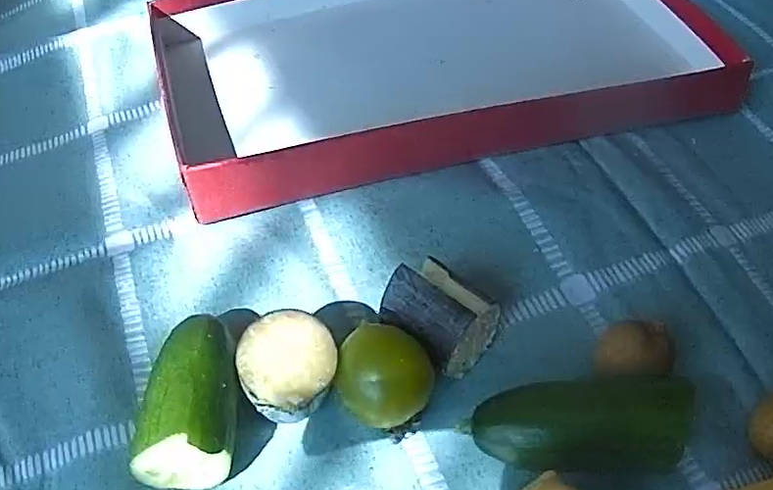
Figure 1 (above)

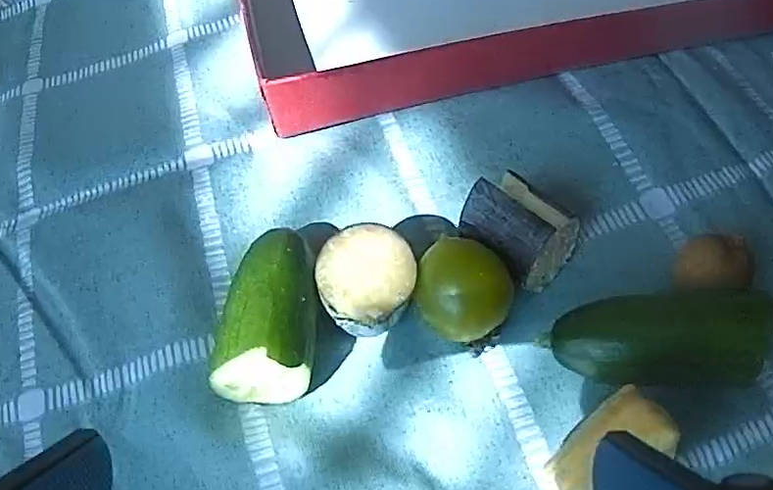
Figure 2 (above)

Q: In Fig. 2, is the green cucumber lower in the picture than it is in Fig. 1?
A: No.
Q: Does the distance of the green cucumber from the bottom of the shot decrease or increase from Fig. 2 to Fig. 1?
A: Decrease.
